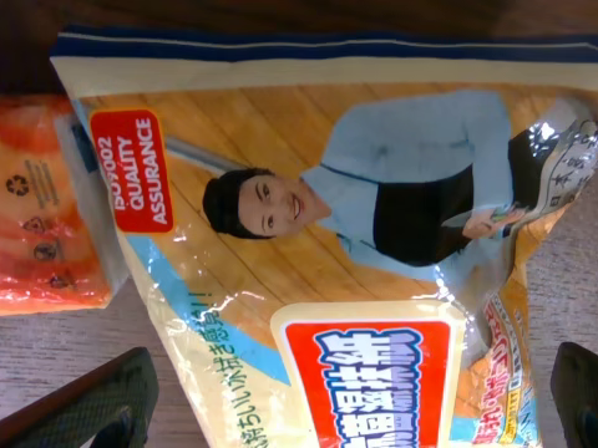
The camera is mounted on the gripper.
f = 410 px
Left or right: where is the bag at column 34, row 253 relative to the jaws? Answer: left
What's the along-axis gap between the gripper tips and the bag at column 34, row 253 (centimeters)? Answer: 1.3
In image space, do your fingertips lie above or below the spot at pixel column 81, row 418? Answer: above
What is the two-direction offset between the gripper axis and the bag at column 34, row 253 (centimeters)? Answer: 7.7 left / 2.3 up
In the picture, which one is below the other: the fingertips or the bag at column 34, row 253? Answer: the fingertips
